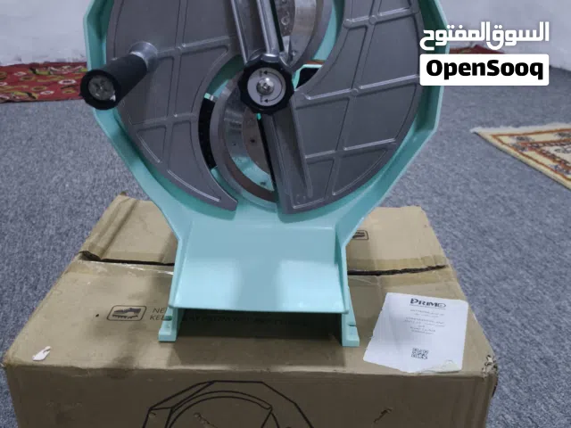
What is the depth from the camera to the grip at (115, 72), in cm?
40.8
